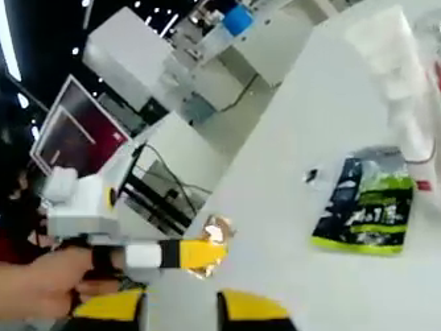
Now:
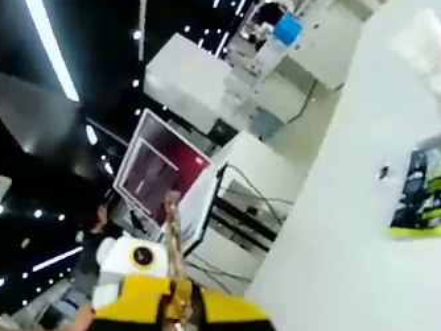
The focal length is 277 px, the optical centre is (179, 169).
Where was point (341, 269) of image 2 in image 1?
[253, 271]
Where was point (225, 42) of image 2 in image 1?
[173, 24]
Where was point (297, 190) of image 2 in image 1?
[217, 180]
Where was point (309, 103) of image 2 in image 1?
[246, 95]
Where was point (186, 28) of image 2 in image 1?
[137, 3]
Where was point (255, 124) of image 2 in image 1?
[187, 108]
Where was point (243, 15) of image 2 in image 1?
[197, 0]
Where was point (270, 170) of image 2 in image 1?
[192, 156]
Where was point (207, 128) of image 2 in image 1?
[139, 105]
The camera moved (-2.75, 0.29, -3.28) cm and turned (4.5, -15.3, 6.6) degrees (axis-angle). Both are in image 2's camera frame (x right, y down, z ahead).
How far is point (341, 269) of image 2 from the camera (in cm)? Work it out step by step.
Same point in image 1: (253, 271)
Lens distortion: too large to triangulate
Depth by eye ≈ 32.6 cm
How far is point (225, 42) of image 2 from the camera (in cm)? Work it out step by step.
Same point in image 1: (173, 24)
Lens distortion: too large to triangulate
Depth by eye ≈ 506.3 cm
